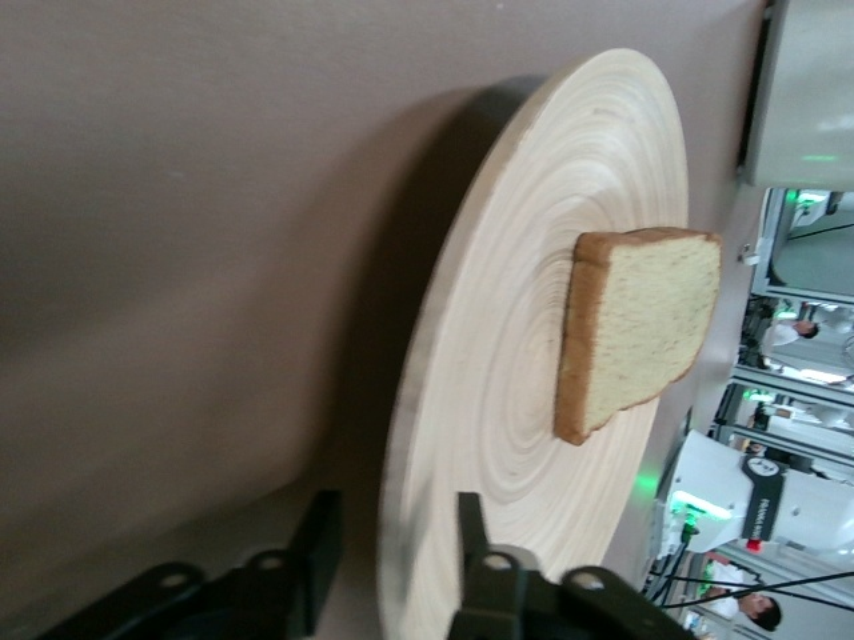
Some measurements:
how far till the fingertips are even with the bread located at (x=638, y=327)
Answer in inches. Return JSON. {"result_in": 5}
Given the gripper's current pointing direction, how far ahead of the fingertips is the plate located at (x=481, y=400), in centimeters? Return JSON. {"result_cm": 4}
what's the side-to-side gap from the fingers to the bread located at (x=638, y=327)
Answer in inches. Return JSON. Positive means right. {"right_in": 5}
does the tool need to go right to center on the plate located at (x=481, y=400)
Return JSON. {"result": true}
